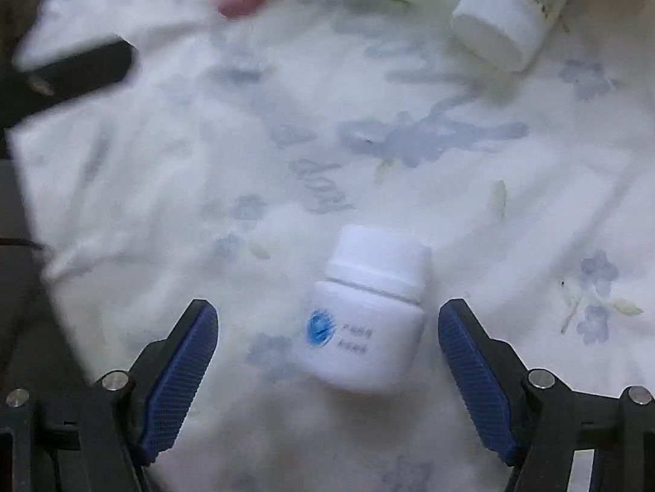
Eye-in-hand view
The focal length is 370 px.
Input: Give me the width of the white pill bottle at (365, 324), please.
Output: 3.5cm
